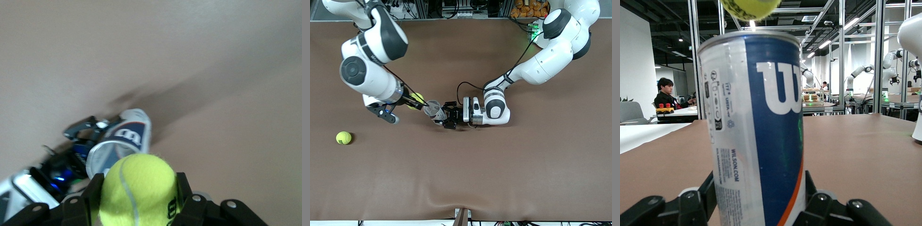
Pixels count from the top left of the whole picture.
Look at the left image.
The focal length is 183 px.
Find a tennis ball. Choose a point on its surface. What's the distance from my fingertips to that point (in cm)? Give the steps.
Where the fingertips would meet: at (140, 180), depth ≈ 16.4 cm
Tennis ball: at (137, 190), depth ≈ 11.7 cm
Ahead = object depth - fingertip depth = 11.7 - 16.4 = -4.7 cm
Right of the fingertips ≈ 0.2 cm
Down from the fingertips ≈ -1.0 cm
Straight-line distance = sqrt(ahead^2 + right^2 + down^2) = sqrt((-4.7)^2 + 0.2^2 + (-1.0)^2) = 4.8 cm
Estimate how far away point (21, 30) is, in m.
0.382
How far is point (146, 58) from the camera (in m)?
0.387
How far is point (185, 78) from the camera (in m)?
0.396
